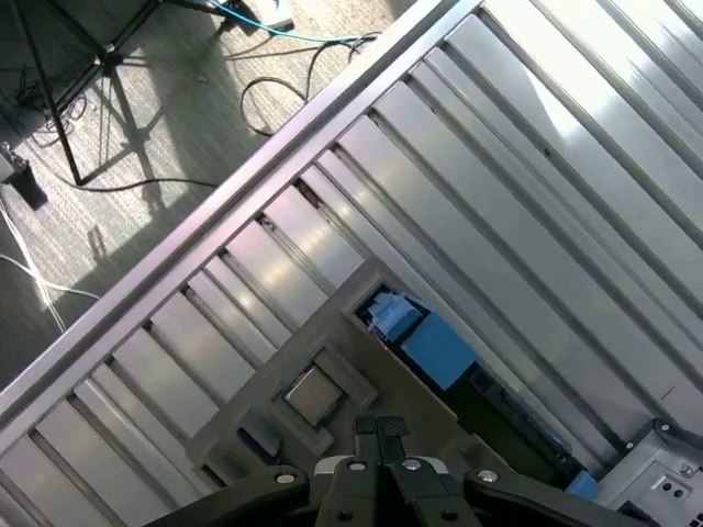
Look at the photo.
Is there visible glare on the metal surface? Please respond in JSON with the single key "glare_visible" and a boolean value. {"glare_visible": true}
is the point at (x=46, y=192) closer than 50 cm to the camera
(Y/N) N.
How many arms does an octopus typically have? An octopus typically has eight arms.
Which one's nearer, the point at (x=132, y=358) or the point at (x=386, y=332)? point at (x=386, y=332)
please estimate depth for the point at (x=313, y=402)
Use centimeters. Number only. 31.5
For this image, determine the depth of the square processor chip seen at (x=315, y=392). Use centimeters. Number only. 31.6
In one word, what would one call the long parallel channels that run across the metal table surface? Grooves
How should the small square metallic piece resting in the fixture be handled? Gently, by its edges
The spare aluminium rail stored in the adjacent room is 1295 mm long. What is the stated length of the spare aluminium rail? 1295 mm
